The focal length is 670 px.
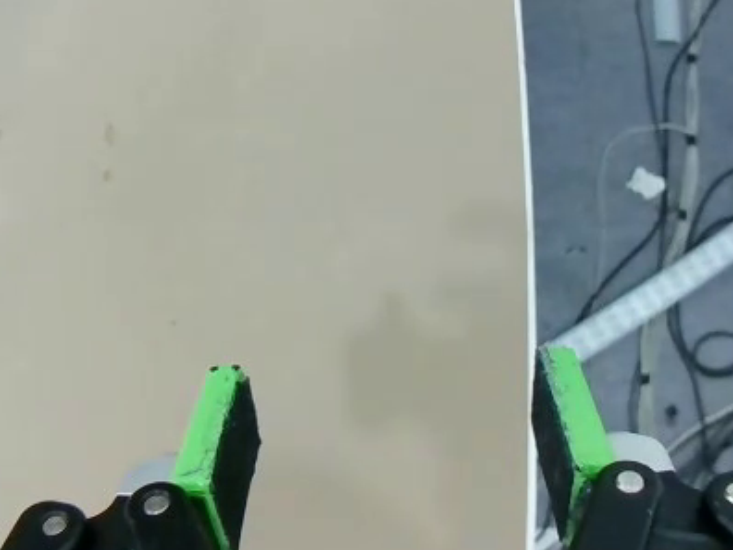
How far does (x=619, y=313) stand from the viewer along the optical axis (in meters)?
1.185

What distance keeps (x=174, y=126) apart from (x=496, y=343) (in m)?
0.205

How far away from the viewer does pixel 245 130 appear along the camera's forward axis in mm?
342

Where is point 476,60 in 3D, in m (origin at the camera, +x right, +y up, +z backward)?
(0.057, 0.111, -0.332)

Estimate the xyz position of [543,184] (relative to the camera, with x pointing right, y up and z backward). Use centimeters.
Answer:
(32.5, 16.5, -119.5)

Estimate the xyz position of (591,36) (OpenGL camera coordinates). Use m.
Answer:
(0.426, 0.449, -1.165)

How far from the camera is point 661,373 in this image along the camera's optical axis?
1.183m

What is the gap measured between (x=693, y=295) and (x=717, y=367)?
155 millimetres

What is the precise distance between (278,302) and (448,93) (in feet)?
0.457

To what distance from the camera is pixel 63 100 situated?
0.349 meters

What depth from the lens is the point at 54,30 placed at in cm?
34.7

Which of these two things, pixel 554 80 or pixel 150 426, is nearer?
pixel 150 426

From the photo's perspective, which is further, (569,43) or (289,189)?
(569,43)

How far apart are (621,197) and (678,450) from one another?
0.510m

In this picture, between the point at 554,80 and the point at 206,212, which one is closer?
the point at 206,212

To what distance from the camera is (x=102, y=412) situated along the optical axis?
0.356 meters

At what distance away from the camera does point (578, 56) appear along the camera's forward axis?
1170 mm

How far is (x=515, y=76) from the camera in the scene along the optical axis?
0.330 m

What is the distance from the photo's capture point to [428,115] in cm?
33.5

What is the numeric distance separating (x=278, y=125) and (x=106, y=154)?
0.099m

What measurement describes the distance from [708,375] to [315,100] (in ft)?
3.679
